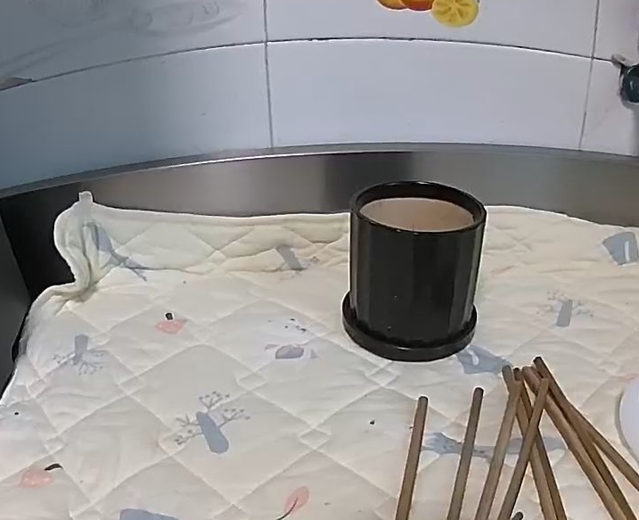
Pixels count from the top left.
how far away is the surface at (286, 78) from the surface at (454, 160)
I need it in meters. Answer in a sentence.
A string stretched from the surface at (454, 160) to the surface at (286, 78) would measure 0.180 m.
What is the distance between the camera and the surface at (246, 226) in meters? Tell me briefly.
The camera depth at the surface at (246, 226) is 0.538 m.
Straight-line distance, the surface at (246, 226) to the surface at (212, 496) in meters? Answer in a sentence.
Going straight from the surface at (246, 226) to the surface at (212, 496) covers 0.288 m.
